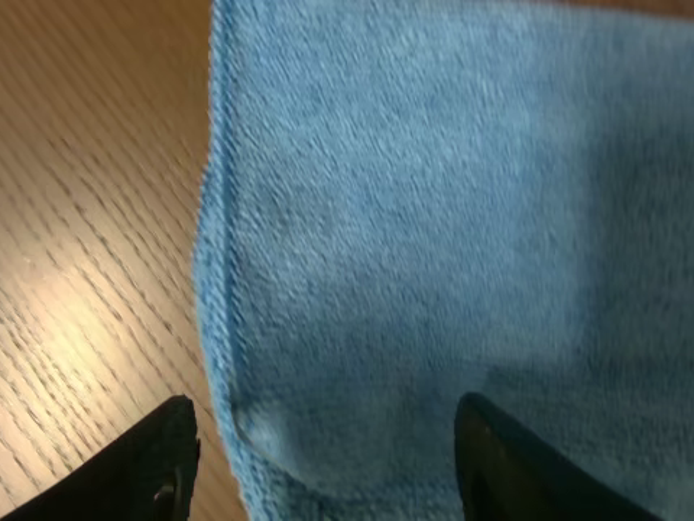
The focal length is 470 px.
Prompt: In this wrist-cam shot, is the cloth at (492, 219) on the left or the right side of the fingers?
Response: right

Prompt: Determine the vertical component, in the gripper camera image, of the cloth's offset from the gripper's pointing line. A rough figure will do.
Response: up 30 millimeters

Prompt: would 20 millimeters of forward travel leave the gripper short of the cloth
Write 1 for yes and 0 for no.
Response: 1

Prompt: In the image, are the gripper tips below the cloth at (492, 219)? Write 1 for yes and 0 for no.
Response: 1

